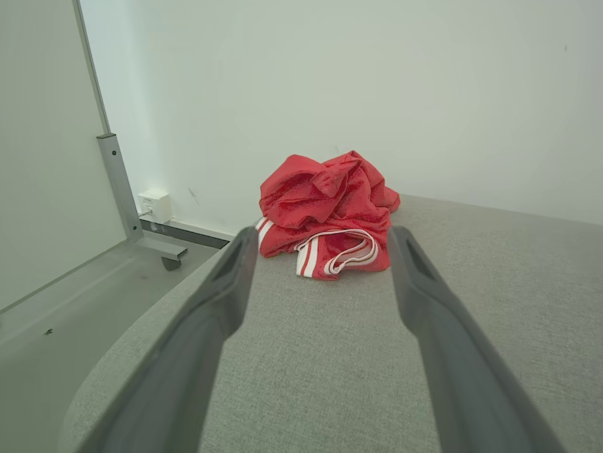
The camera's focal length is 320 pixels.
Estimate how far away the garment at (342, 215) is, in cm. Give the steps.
Actual size: about 14.9 cm
Opposite edges: (260, 206), (391, 221)
Apparent size = sqrt((391 - 260)^2 + (221 - 206)^2) = 132 px
Distance = focal length * actual size / apparent size = 320 * 14.9 / 132 = 36.1 cm
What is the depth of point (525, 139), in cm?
58.3
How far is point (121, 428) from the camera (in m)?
0.049
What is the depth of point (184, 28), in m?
0.766
